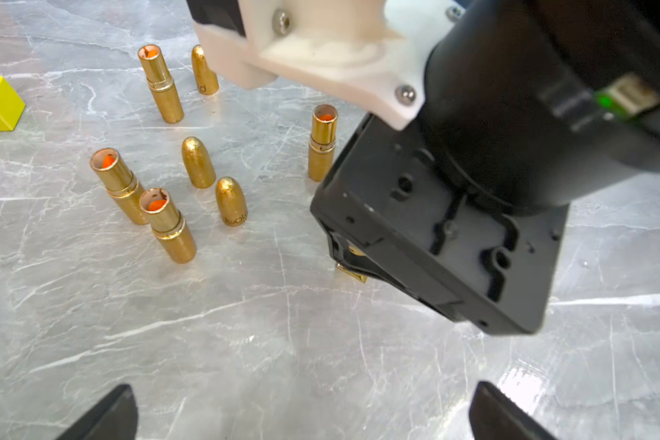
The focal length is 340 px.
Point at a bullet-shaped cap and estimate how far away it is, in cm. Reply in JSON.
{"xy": [196, 158], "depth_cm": 23.8}
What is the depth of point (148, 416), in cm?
18.7
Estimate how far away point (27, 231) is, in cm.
23.9
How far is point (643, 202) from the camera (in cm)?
26.5
